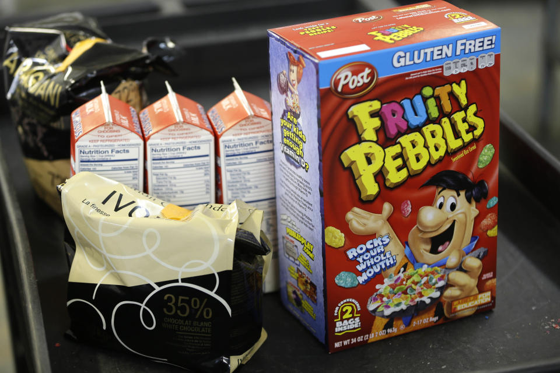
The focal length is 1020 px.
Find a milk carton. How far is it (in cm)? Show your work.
Location: (247, 159)
Endpoints: (234, 80), (273, 290)
Apparent span = √((273 − 234)² + (290 − 80)²) = 214 px
True span ≈ 23.5 cm
Distance = focal length × true span / apparent span = 1020 × 23.5 / 214 = 112.0 cm
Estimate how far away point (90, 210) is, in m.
1.038
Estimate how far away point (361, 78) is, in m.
0.983
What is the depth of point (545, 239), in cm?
123.9
